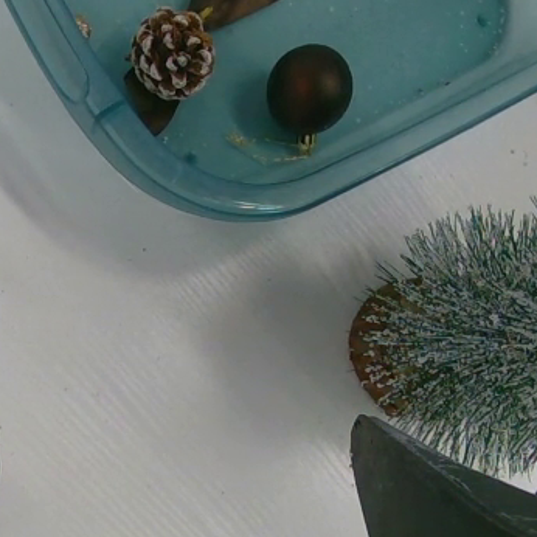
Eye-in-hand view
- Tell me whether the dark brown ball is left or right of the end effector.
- Right.
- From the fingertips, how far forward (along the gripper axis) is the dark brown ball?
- 0.238 m.
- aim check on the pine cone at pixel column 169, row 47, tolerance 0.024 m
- Yes.
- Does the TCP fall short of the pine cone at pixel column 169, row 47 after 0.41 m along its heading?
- No.
